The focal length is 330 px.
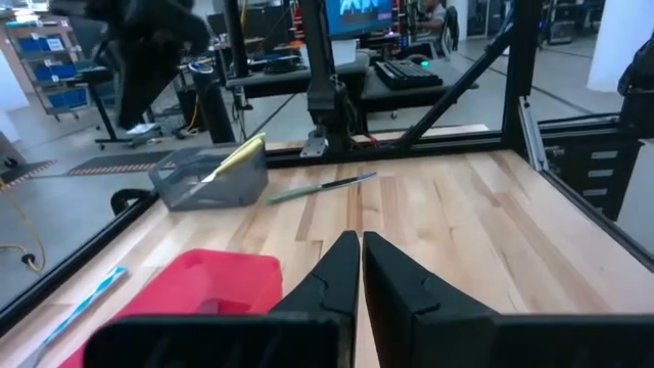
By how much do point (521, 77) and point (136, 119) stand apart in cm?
63.6

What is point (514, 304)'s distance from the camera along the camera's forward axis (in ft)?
1.092

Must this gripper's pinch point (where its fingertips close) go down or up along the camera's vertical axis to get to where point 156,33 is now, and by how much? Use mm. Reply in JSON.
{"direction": "up", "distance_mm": 154}

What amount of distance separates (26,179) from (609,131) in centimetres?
497.6

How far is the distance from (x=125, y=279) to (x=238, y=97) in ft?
2.685

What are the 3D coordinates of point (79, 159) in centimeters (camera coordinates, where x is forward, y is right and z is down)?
(411.3, -314.6, -34.0)

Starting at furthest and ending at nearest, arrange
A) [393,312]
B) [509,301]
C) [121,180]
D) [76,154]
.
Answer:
[76,154], [121,180], [509,301], [393,312]

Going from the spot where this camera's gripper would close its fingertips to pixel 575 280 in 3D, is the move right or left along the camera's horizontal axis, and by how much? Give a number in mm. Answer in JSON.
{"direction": "right", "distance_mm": 252}

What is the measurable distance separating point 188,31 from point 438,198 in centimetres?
42.4

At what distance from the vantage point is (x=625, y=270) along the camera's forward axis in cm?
35.4

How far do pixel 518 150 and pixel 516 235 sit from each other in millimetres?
300

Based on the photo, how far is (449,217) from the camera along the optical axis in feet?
1.597

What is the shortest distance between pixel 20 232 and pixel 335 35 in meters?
3.001

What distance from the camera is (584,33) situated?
572.0 cm

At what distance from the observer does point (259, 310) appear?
29.8 centimetres

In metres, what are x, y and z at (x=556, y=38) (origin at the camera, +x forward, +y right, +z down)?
(5.718, 3.954, -2.597)

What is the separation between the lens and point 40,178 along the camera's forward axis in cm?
365.2

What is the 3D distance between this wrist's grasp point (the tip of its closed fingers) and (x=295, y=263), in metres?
0.343

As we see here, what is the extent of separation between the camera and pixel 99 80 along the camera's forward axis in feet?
13.255

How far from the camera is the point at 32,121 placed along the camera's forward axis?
16.795ft

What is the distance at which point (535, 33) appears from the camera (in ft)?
1.889

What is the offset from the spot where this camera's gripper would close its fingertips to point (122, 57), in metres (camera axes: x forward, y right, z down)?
(0.190, -0.200, -0.137)

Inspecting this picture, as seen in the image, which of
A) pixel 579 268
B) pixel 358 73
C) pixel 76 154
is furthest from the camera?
pixel 76 154

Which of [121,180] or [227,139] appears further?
[121,180]

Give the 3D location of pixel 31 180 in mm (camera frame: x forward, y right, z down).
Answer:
(3615, -3296, -74)

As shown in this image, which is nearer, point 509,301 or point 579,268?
point 509,301
